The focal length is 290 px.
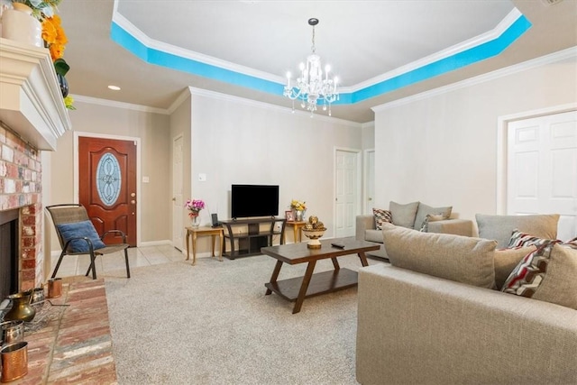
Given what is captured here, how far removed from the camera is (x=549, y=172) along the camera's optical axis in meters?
3.52

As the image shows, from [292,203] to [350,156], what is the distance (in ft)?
6.90

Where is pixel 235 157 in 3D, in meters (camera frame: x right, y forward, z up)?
(-0.90, 5.00, 0.60)

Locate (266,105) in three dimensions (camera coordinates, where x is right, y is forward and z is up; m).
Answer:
(-0.40, 5.32, 1.57)

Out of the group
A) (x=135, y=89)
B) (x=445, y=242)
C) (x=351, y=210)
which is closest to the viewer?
(x=445, y=242)

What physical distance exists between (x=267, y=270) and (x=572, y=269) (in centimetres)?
316

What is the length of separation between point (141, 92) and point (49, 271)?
284 centimetres

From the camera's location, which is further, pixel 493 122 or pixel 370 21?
pixel 493 122

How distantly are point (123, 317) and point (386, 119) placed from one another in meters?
4.96

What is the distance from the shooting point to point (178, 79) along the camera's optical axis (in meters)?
4.18

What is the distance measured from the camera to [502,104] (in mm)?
3902

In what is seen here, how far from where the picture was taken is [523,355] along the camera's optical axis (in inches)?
39.1

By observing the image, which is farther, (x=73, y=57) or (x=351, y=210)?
(x=351, y=210)

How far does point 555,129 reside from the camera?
3.49m

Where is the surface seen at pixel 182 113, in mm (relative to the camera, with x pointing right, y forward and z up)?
(-1797, 4984, 1346)

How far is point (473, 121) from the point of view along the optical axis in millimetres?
4195

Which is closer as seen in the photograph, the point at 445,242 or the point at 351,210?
the point at 445,242

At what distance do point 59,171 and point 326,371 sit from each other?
17.2 ft

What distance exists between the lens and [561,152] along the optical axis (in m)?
3.44

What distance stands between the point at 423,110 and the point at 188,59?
3684 mm

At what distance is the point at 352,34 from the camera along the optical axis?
3418 mm

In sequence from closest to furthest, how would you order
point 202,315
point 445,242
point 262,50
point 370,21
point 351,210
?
point 445,242
point 202,315
point 370,21
point 262,50
point 351,210

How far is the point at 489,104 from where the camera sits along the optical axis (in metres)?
4.04
